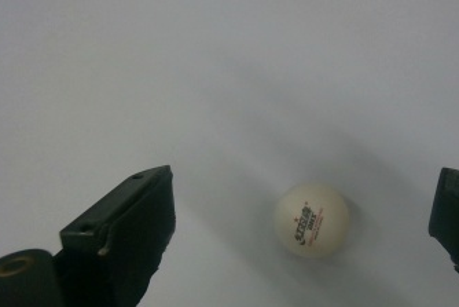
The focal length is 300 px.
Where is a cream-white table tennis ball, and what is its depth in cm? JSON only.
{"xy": [311, 214], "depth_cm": 14.5}
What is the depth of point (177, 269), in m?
0.18
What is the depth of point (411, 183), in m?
0.19
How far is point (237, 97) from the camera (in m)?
0.21
